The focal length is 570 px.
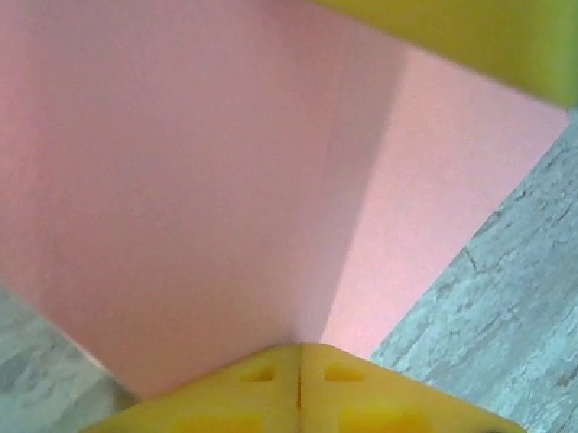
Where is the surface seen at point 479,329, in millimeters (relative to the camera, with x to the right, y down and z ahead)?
(42, 25, 128)

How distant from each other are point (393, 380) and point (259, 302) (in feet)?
0.072

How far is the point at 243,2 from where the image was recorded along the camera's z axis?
0.067m

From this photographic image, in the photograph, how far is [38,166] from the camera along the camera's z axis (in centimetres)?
6.0

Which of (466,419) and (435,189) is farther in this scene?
(435,189)

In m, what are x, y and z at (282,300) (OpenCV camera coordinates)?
(-0.001, 0.013, 0.088)

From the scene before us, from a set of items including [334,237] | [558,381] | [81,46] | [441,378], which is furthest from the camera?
[558,381]

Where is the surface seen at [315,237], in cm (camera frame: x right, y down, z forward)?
(0.4, 0.3, 8.8)

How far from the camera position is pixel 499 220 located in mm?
119

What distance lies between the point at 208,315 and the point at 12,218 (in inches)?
1.19

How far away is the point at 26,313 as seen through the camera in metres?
0.067

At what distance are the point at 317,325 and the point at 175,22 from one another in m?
0.054

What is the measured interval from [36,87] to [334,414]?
1.99 inches

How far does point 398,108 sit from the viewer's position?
90 millimetres

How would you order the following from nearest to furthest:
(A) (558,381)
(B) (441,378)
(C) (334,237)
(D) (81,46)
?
(D) (81,46)
(C) (334,237)
(B) (441,378)
(A) (558,381)

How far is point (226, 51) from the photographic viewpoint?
0.224 ft

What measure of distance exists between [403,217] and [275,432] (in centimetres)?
4.6

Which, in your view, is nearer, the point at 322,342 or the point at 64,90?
the point at 64,90

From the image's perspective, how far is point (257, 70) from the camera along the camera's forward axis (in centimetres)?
7.2

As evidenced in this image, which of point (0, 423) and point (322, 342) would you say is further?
point (322, 342)

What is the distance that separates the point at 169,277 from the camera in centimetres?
7.5

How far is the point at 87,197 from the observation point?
0.065 meters
